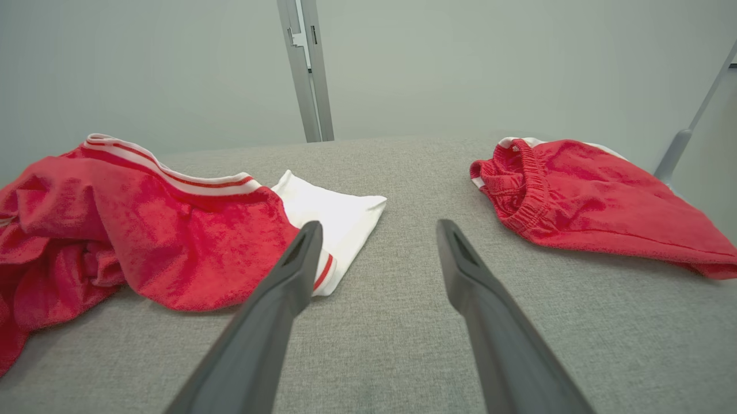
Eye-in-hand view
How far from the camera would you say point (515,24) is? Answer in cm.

About 59.9 centimeters.

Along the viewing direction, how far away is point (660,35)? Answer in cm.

It's about 59.8 centimeters away.

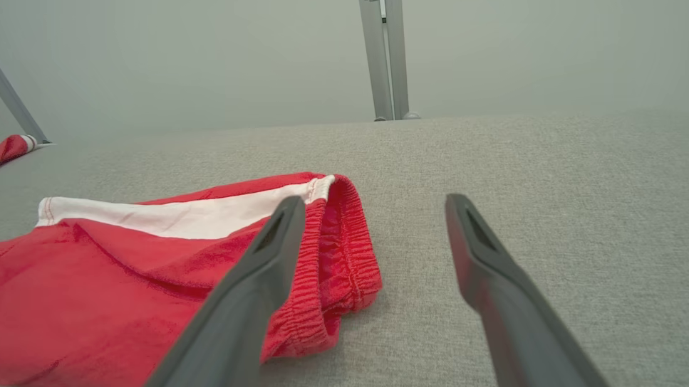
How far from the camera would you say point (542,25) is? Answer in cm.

About 57.4 centimeters.

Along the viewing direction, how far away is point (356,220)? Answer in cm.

It's about 22.3 centimeters away.

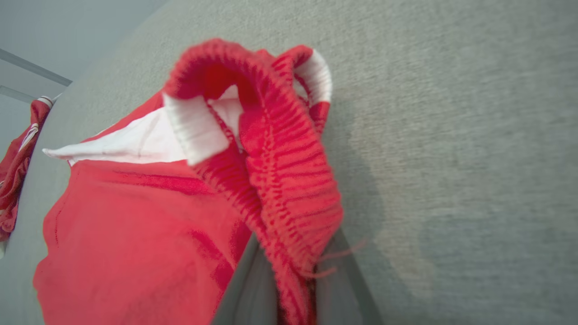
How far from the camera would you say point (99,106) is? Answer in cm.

About 26.8 centimeters.

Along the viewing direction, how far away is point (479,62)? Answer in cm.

It's about 8.6 centimeters away.

